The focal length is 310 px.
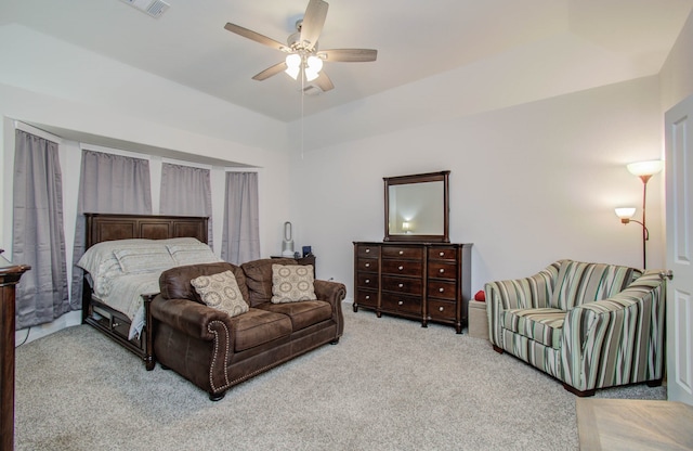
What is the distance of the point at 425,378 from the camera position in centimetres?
258

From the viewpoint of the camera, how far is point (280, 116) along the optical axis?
16.8 ft

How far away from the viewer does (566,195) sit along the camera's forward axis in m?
3.41

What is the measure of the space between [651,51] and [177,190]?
19.2 ft

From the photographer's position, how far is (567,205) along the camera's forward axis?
340 cm

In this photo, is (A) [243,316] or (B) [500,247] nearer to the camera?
(A) [243,316]

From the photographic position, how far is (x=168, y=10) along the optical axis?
2.59 metres

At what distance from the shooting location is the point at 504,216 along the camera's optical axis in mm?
3820

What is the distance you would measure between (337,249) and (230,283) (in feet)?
8.68

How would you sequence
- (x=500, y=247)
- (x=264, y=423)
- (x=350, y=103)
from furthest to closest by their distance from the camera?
1. (x=350, y=103)
2. (x=500, y=247)
3. (x=264, y=423)

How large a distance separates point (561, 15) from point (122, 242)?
5.19 m

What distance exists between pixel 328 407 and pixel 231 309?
3.94ft

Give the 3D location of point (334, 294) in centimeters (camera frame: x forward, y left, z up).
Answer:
(335, 13, -74)

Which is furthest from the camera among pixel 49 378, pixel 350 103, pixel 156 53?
pixel 350 103

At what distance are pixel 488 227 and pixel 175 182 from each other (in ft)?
15.2

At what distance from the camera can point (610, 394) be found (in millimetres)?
2332

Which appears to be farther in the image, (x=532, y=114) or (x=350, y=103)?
(x=350, y=103)

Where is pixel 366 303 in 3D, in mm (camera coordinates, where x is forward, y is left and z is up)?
(4461, -287, -1110)

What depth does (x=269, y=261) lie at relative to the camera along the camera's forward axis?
3631 millimetres

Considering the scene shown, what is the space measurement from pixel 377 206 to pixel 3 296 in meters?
4.27

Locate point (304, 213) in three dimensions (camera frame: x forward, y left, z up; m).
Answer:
(5.91, 0.79, 0.24)

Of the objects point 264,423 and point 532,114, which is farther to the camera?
point 532,114

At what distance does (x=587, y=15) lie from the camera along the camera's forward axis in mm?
2580
